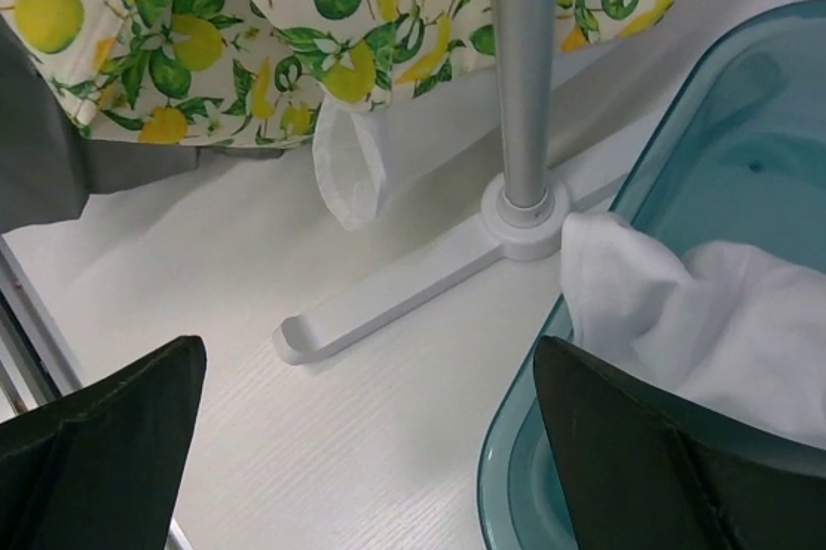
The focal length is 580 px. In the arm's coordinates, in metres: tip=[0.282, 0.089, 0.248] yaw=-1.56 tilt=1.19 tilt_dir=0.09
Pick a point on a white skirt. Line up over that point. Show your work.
White skirt: at (727, 329)
Going straight down, the gripper lands at: (445, 419)
Error right in the picture: about 0.139 m
Error up in the picture: about 0.030 m
Picture right, in the arm's axes = (cos(yaw), sin(yaw)) = (cos(-1.56), sin(-1.56)) = (0.011, -1.000)
Picture up, in the arm's axes = (-sin(yaw), cos(yaw)) = (1.000, 0.011)
Move = error right * picture right + error up * picture up = 0.139 * (0.011, -1.000) + 0.030 * (1.000, 0.011) = (0.032, -0.139) m
Target = tip + move = (0.282, 0.089) + (0.032, -0.139) = (0.314, -0.050) m
Length of the move = sqrt(0.032^2 + (-0.139)^2) = 0.143 m
Already lined up (within 0.02 m)? 0.143 >= 0.02, so no
